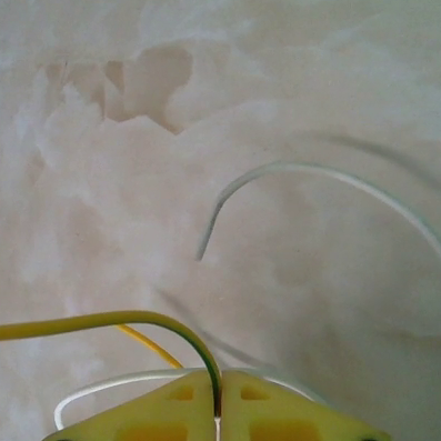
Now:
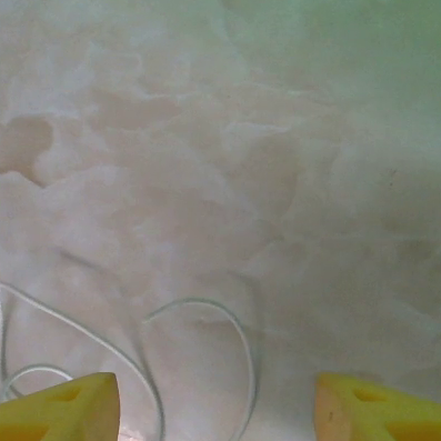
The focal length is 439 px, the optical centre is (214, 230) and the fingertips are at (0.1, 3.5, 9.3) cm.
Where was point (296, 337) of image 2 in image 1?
out of view
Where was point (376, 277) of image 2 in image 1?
out of view
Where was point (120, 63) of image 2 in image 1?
out of view
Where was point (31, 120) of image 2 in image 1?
[166, 50]
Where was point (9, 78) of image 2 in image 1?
[142, 2]
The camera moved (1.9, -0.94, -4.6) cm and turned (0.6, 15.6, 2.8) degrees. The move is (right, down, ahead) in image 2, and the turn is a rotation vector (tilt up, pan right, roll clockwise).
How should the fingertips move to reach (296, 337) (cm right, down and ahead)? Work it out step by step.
In image 1: out of view, so can't triangulate
Depth by eye ≈ 13.0 cm
Right of the camera = (x − centre x) × depth / focal length = (296 − 214) × 13.0 / 439 = 2.4 cm
Down from the camera = (y − centre y) × depth / focal length = (337 − 230) × 13.0 / 439 = 3.2 cm
Offset = (right, down, depth) − fingertips = (2.4, 3.2, 13.0) − (0.1, 3.5, 9.3) = (2.3, -0.3, 3.7) cm
Is that point where the fingertips would close? no
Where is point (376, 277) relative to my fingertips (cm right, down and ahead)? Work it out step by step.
In image 1: out of view, so can't triangulate
Depth by eye ≈ 12.5 cm
Right of the camera = (x − centre x) × depth / focal length = (376 − 214) × 12.5 / 439 = 4.6 cm
Down from the camera = (y − centre y) × depth / focal length = (277 − 230) × 12.5 / 439 = 1.3 cm
Offset = (right, down, depth) − fingertips = (4.6, 1.3, 12.5) − (0.1, 3.5, 9.3) = (4.5, -2.2, 3.2) cm
Is that point where the fingertips would close? no
